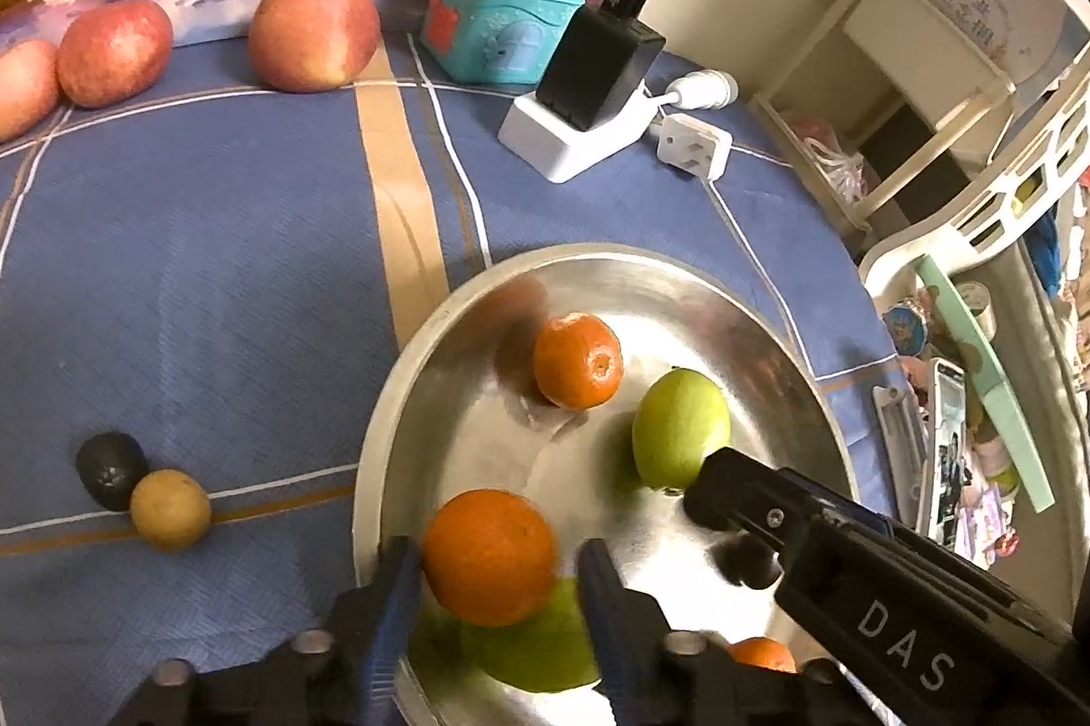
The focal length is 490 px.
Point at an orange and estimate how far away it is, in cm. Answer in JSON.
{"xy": [490, 559], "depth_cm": 10.7}
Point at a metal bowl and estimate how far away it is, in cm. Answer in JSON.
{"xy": [459, 420], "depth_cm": 17.4}
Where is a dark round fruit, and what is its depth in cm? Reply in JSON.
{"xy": [112, 463], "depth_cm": 11.8}
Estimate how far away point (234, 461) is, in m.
0.15
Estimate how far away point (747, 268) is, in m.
0.28
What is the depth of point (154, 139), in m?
0.17
